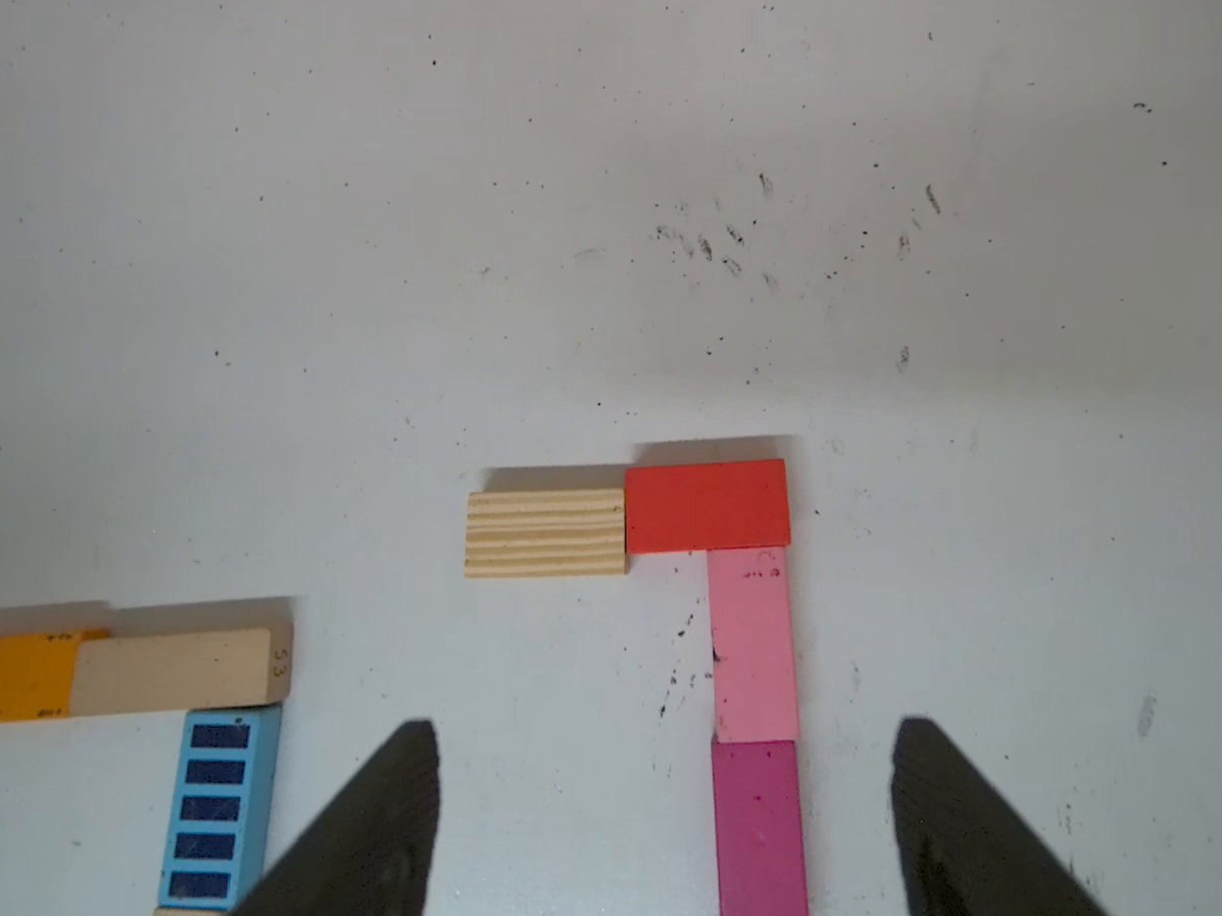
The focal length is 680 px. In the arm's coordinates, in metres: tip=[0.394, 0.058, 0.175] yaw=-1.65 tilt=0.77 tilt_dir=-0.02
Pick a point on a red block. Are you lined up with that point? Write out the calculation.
Red block: pixel (710, 506)
Spot straight below the gripper: (679, 665)
Error right in the picture ≈ 0.012 m
Error up in the picture ≈ 0.055 m
Picture right, in the arm's axes = (cos(yaw), sin(yaw)) = (cos(-1.65), sin(-1.65)) = (-0.079, -0.997)
Picture up, in the arm's axes = (-sin(yaw), cos(yaw)) = (0.997, -0.079)
Move = error right · picture right + error up · picture up = 0.012 · (-0.079, -0.997) + 0.055 · (0.997, -0.079) = (0.054, -0.016) m
Goal = tip + move = (0.394, 0.058) + (0.054, -0.016) = (0.448, 0.042) m
Length of the move = √(0.054² + (-0.016)²) = 0.056 m
Lined up (within 0.02 m)? 0.056 ≥ 0.02, so no
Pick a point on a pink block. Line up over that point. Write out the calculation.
Pink block: pixel (756, 696)
Spot straight below the gripper: (679, 665)
Error right in the picture ≈ 0.027 m
Error up in the picture ≈ -0.008 m
Picture right, in the arm's axes = (cos(yaw), sin(yaw)) = (cos(-1.65), sin(-1.65)) = (-0.079, -0.997)
Picture up, in the arm's axes = (-sin(yaw), cos(yaw)) = (0.997, -0.079)
Move = error right · picture right + error up · picture up = 0.027 · (-0.079, -0.997) + (-0.008) · (0.997, -0.079) = (-0.010, -0.026) m
Goal = tip + move = (0.394, 0.058) + (-0.010, -0.026) = (0.384, 0.032) m
Length of the move = √((-0.010)² + (-0.026)²) = 0.028 m
Lined up to begin with (within 0.02 m)? 0.028 ≥ 0.02, so no
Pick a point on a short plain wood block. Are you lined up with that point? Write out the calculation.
Short plain wood block: pixel (199, 670)
Spot straight below the gripper: (679, 665)
Error right in the picture ≈ -0.182 m
Error up in the picture ≈ -0.002 m
Picture right, in the arm's axes = (cos(yaw), sin(yaw)) = (cos(-1.65), sin(-1.65)) = (-0.079, -0.997)
Picture up, in the arm's axes = (-sin(yaw), cos(yaw)) = (0.997, -0.079)
Move = error right · picture right + error up · picture up = -0.182 · (-0.079, -0.997) + (-0.002) · (0.997, -0.079) = (0.012, 0.182) m
Goal = tip + move = (0.394, 0.058) + (0.012, 0.182) = (0.406, 0.240) m
Length of the move = √(0.012² + 0.182²) = 0.182 m
Lined up (within 0.02 m)? 0.182 ≥ 0.02, so no
